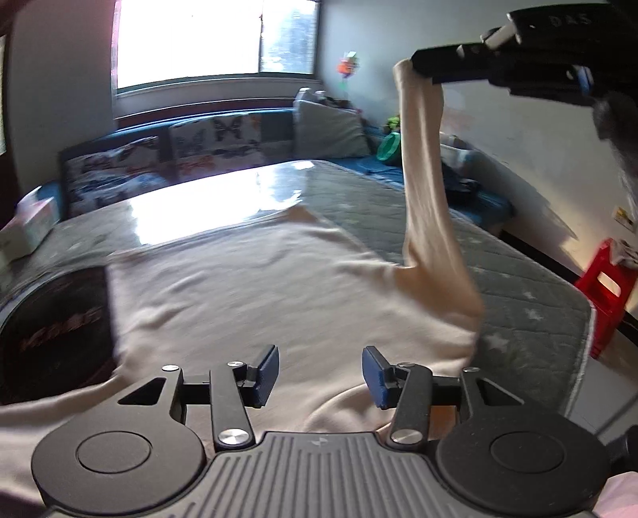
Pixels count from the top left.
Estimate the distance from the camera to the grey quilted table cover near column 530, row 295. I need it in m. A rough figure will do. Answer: approx. 0.3 m
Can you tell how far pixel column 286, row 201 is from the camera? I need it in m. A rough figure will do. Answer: approx. 0.5 m
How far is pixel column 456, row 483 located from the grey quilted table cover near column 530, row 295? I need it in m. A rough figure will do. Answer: approx. 0.4 m
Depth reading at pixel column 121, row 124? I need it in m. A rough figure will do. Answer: approx. 1.5 m
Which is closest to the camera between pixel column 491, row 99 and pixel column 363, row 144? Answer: pixel column 491, row 99
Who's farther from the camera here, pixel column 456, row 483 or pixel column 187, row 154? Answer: pixel column 187, row 154
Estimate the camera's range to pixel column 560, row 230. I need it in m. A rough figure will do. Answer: approx. 1.5 m
